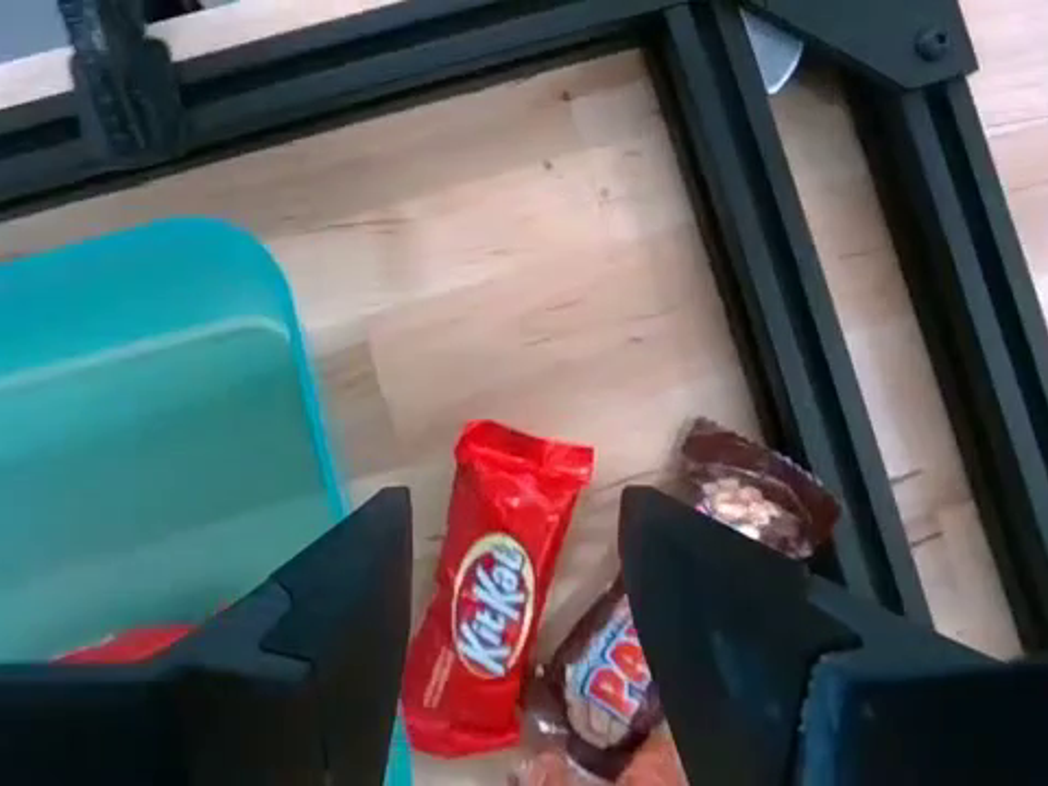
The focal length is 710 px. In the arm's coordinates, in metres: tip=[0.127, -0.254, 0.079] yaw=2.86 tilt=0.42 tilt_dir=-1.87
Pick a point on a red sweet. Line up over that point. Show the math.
Red sweet: pixel (525, 472)
Spot straight below the gripper: (499, 480)
Error right in the picture ≈ 0.006 m
Error up in the picture ≈ 0.003 m
Picture right, in the arm's axes = (cos(yaw), sin(yaw)) = (cos(2.86), sin(2.86)) = (-0.961, 0.278)
Picture up, in the arm's axes = (-sin(yaw), cos(yaw)) = (-0.278, -0.961)
Move = error right × picture right + error up × picture up = 0.006 × (-0.961, 0.278) + 0.003 × (-0.278, -0.961) = (-0.007, -0.001) m
New position = tip + move = (0.127, -0.254) + (-0.007, -0.001) = (0.120, -0.255) m
Length of the move = √((-0.007)² + (-0.001)²) = 0.007 m
Lined up already (within 0.02 m)? 0.007 < 0.02, so yes
